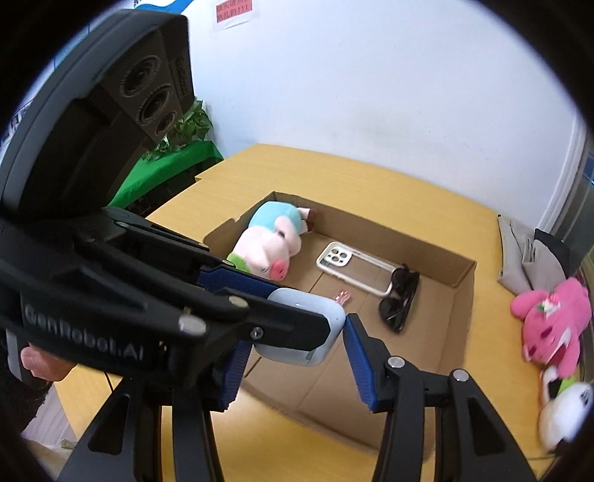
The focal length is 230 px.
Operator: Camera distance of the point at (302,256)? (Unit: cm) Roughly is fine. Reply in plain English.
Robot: Seen from the camera, the point at (302,256) lies at a depth of 46 centimeters.
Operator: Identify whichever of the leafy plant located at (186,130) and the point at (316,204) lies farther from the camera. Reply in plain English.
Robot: Of the two, the leafy plant located at (186,130) and the point at (316,204), the farther is the leafy plant located at (186,130).
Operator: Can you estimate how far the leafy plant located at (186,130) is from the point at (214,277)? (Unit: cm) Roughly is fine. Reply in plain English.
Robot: As the crow flies, the point at (214,277) to the leafy plant located at (186,130) is 119 centimeters.
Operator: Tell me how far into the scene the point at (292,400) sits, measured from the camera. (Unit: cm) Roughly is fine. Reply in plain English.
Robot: The estimated depth of the point at (292,400) from the camera is 28 centimeters.
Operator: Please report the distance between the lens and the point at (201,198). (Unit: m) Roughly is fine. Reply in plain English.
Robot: From the lens, the point at (201,198) is about 0.66 meters away.
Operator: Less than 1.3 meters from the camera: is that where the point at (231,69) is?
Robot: yes
